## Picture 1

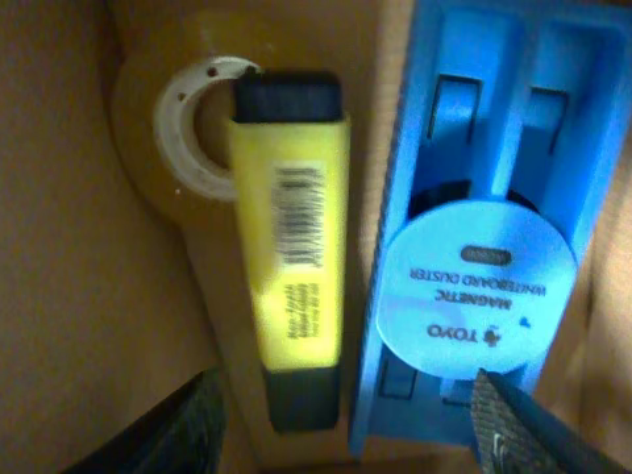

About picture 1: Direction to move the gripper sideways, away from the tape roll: right.
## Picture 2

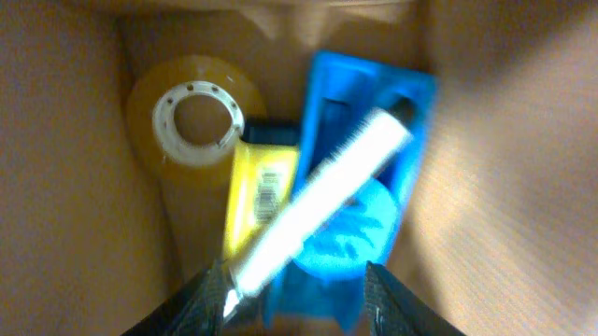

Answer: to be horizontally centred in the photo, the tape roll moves right.
